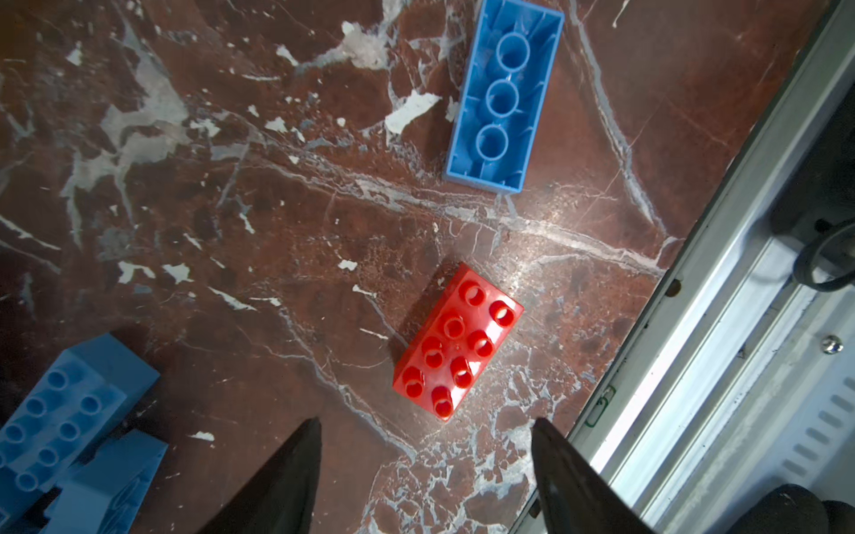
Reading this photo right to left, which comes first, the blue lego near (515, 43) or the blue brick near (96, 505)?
the blue lego
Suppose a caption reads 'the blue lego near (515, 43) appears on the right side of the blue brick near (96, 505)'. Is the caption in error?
no
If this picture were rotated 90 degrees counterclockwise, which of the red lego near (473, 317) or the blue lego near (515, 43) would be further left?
the blue lego
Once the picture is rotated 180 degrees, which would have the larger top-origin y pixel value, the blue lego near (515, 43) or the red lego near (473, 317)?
the blue lego
